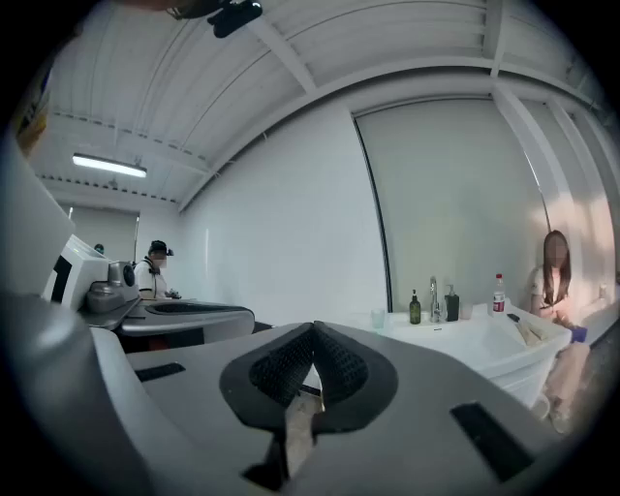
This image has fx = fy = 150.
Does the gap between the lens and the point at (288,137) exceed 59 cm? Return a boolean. True
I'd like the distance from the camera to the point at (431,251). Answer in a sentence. Its depth is about 87 cm.
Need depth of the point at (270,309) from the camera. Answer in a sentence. It's roughly 130 cm from the lens.
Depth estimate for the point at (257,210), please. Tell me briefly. 150 cm.
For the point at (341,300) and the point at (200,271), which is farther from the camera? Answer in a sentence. The point at (200,271) is deeper.
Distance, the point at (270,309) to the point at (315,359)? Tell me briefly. ~136 cm
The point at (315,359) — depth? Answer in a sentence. It's roughly 9 cm from the lens.
